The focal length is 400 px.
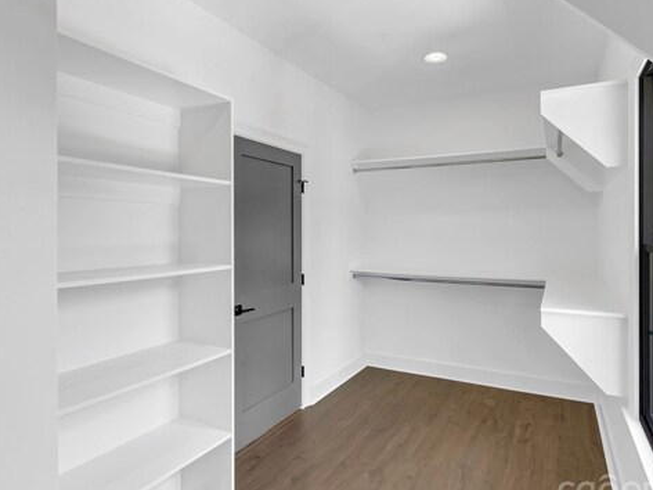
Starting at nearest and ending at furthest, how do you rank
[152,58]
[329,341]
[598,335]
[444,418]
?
[598,335] < [152,58] < [444,418] < [329,341]

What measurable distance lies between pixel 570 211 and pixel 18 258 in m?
3.47

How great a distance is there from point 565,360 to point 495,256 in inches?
39.6

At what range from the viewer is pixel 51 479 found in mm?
1204

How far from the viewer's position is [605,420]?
8.54 ft

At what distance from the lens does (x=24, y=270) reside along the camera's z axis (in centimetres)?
113

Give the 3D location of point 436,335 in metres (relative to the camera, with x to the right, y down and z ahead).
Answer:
(1.06, 0.86, 3.76)

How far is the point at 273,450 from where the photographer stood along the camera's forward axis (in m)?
2.62

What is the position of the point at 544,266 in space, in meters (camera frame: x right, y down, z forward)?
(1.85, 0.18, 3.25)

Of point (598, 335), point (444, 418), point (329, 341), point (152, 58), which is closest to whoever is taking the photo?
point (598, 335)

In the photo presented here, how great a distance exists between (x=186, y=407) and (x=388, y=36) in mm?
2451

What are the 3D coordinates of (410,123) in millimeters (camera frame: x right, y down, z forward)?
(820, -1175, 3786)

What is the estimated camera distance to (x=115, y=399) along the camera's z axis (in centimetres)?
194

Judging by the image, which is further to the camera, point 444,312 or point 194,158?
point 444,312

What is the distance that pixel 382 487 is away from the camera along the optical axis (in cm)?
221

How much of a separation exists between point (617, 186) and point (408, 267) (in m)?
2.03

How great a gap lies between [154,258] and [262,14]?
1467mm

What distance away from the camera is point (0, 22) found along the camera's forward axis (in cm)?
107

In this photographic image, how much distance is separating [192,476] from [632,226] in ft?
8.05

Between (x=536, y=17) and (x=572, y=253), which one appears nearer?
(x=536, y=17)

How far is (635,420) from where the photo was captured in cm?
167

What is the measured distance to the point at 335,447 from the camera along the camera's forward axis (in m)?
2.63

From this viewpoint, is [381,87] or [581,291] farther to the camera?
[381,87]
